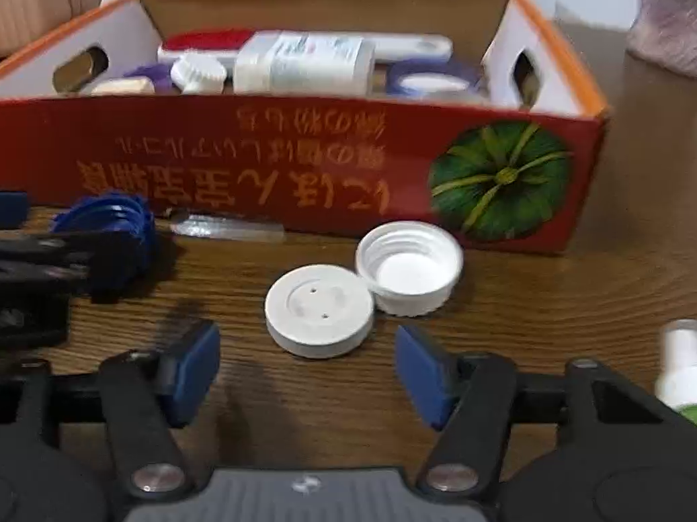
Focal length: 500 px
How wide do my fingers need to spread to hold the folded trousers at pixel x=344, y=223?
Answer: Not in frame.
is there a flat white lid here
Answer: Yes.
